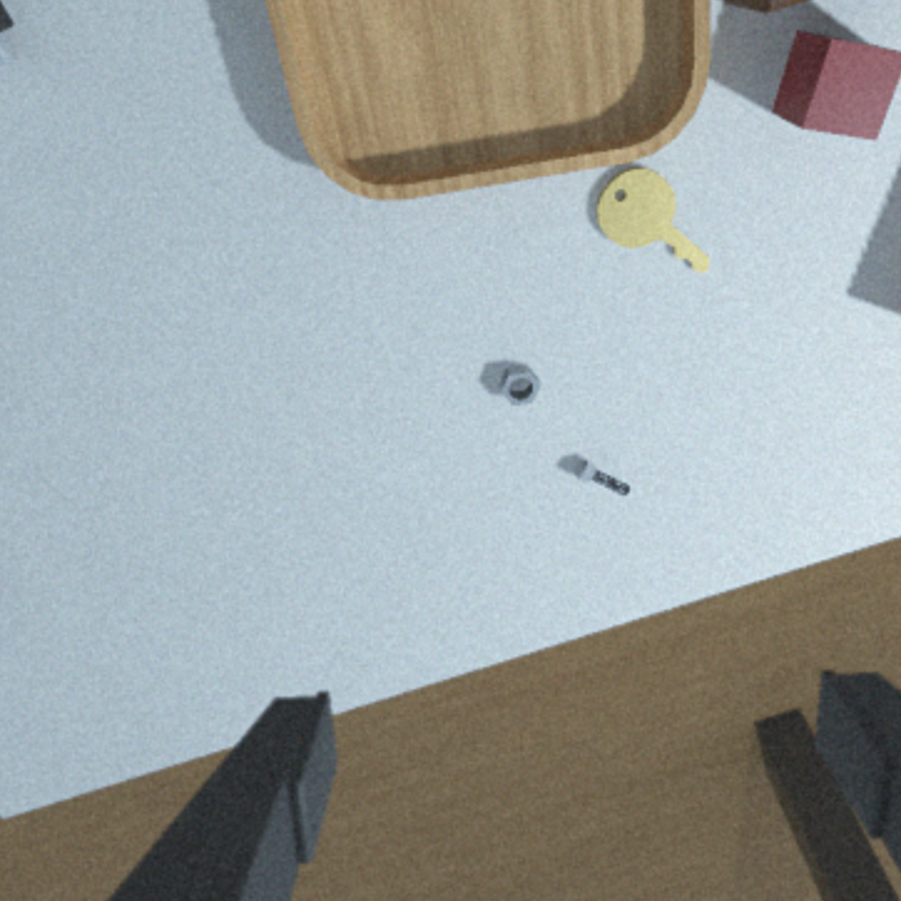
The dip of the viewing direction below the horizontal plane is 58°.
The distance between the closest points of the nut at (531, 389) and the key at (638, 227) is 5.3 centimeters.
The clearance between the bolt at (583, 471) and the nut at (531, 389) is 3.6 centimeters.
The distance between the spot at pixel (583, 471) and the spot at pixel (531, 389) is 4.1 centimeters.
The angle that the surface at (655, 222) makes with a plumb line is 89°.
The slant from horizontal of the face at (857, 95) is 0°.
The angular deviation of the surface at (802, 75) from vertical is 0°.
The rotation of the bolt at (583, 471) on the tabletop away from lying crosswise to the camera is 31°.
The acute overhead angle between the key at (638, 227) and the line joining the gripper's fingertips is 51°.
